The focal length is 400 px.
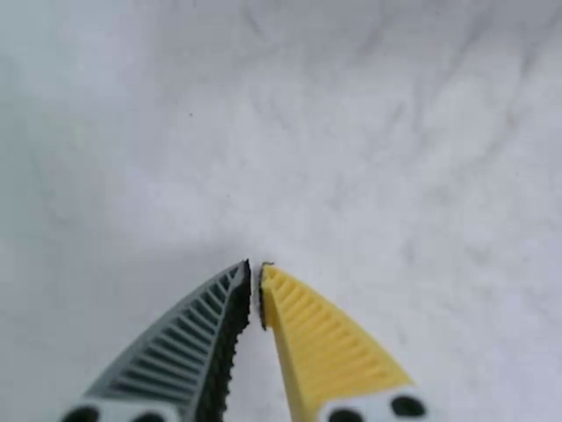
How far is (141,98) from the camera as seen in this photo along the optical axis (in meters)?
0.14

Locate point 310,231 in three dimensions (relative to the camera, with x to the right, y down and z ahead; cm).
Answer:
(1.0, 0.6, 13.5)

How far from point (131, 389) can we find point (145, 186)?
0.08 m

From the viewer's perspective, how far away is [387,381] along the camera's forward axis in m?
0.08

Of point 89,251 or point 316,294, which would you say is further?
point 89,251

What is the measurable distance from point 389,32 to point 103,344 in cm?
14.7

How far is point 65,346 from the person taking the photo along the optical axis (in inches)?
5.71

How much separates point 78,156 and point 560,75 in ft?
0.54

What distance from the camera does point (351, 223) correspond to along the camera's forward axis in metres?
0.13

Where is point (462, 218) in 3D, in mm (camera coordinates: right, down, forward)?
(59, 2, 130)

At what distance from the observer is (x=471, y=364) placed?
13.1 cm

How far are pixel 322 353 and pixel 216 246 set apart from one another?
0.198 ft

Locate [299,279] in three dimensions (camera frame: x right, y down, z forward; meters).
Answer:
(0.006, 0.023, 0.136)

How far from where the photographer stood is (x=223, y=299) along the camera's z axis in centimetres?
11.1

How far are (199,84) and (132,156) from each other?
0.04 m

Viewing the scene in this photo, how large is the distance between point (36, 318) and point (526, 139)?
0.593 feet

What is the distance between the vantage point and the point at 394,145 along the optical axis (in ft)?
0.43

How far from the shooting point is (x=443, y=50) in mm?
130

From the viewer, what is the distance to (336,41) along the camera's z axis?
13.3 centimetres
